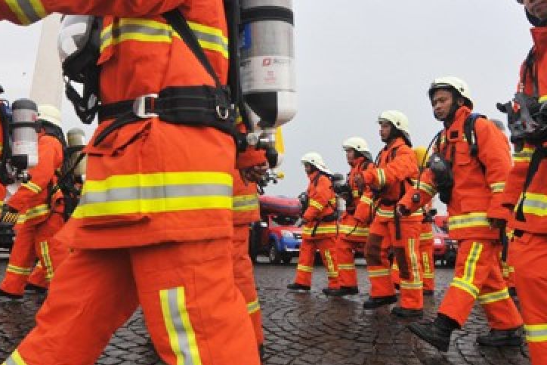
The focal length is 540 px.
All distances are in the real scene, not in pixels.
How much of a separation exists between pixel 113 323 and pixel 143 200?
53cm

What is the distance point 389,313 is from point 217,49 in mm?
5197

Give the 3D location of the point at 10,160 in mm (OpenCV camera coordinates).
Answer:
(-2457, -209, 5095)

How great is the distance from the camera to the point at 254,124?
2.26 m

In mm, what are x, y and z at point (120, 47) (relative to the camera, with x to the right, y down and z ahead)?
(-517, -455, 1812)

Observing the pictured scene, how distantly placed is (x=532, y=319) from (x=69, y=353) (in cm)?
207

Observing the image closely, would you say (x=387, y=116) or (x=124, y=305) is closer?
(x=124, y=305)

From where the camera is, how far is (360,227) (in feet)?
26.4

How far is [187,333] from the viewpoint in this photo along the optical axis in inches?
65.0

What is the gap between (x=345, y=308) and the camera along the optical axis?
22.2 feet

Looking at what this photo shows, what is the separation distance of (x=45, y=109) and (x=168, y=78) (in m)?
6.17

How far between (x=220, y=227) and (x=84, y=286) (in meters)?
0.52

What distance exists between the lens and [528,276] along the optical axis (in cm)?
265

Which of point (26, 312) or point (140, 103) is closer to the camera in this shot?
point (140, 103)

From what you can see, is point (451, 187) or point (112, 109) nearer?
point (112, 109)

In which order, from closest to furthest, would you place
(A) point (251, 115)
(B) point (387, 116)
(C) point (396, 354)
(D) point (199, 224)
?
1. (D) point (199, 224)
2. (A) point (251, 115)
3. (C) point (396, 354)
4. (B) point (387, 116)

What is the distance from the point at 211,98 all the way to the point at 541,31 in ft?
6.54

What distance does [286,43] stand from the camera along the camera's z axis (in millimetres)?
2203

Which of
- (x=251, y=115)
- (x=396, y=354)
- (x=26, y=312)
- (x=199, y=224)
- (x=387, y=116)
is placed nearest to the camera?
(x=199, y=224)

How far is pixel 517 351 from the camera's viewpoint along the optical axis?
4616mm

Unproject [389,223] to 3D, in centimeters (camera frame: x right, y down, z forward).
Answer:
(146, 51, 685)

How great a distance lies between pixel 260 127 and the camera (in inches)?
89.1

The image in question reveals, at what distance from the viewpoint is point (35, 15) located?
1553 millimetres
